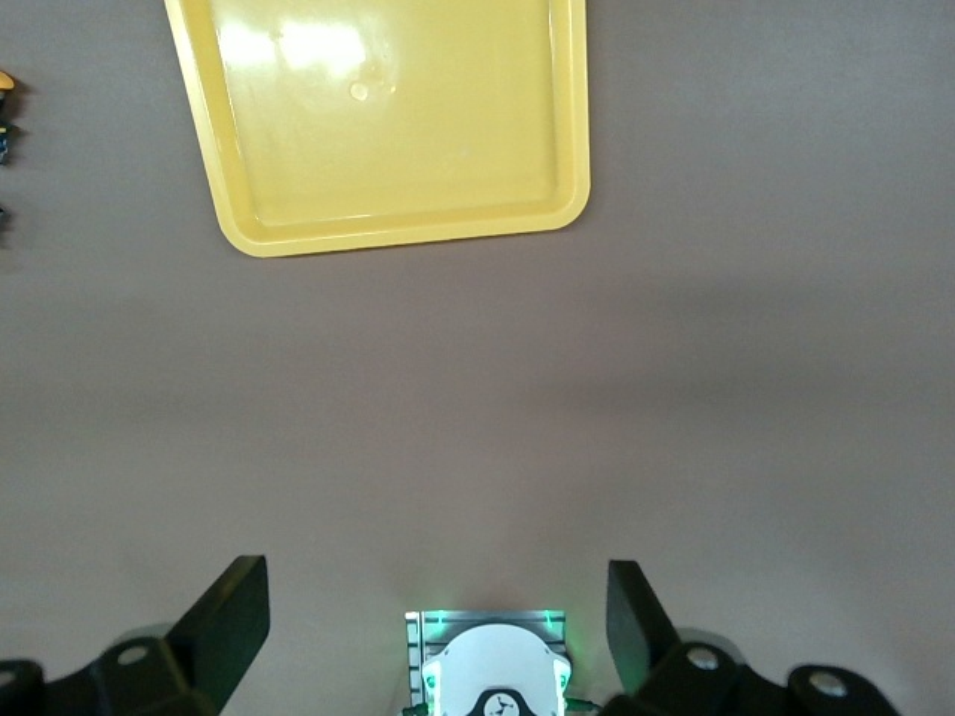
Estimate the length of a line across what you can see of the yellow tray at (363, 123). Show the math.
Actual size ≈ 33.3 cm
Edges: (197, 128), (587, 128)
Apparent size = 587 - 197 = 390 px
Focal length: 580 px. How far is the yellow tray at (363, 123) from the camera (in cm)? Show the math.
Depth = focal length * actual size / apparent size = 580 * 33.3 / 390 = 49.5 cm
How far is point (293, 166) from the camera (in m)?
0.53
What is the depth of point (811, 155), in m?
0.53
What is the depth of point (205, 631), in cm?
11.6
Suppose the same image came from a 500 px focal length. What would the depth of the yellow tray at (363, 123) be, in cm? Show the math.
Depth = focal length * actual size / apparent size = 500 * 33.3 / 390 = 42.7 cm
